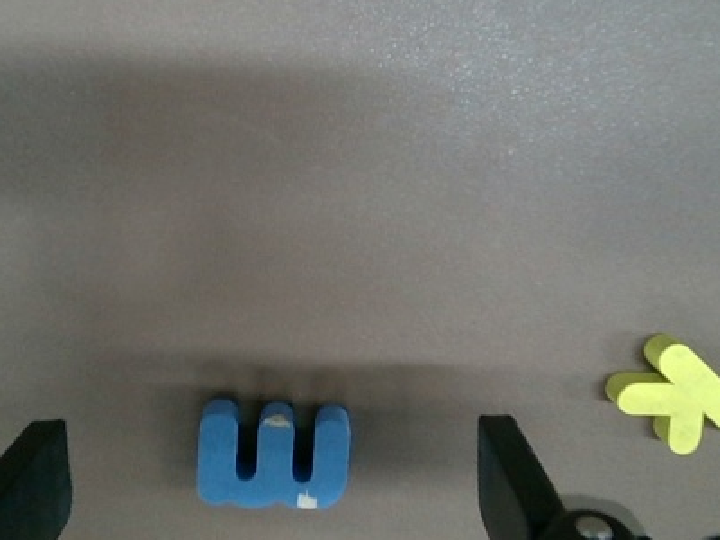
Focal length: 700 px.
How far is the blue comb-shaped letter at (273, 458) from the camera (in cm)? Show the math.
Real size ~ 2.4 cm
Edge pixels: (271, 504), (276, 403)
Apparent size = sqrt((276 - 271)**2 + (504 - 403)**2) = 101 px
Distance = focal length * real size / apparent size = 700 * 2.4 / 101 = 16.6 cm
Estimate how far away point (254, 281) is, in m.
0.167
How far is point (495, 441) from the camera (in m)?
0.134
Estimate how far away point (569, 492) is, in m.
0.177
